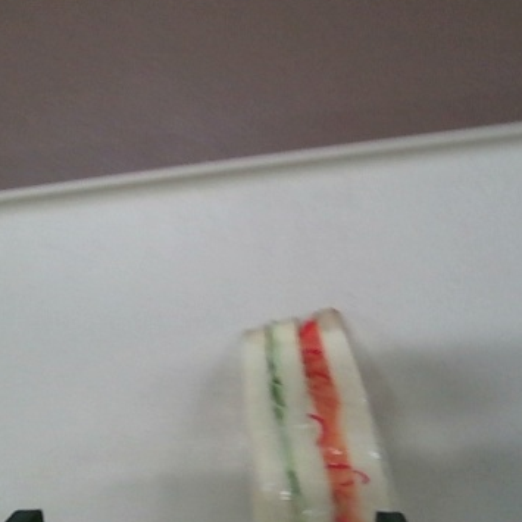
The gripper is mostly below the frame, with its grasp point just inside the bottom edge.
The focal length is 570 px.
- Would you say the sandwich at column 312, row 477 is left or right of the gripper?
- Right
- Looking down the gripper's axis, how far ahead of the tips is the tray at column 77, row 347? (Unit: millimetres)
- 127mm
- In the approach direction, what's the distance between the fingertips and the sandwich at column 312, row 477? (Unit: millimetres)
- 67mm
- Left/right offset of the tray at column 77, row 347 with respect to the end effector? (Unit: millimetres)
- 77mm left
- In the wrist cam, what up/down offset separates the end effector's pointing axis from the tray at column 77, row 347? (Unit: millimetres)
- 27mm up
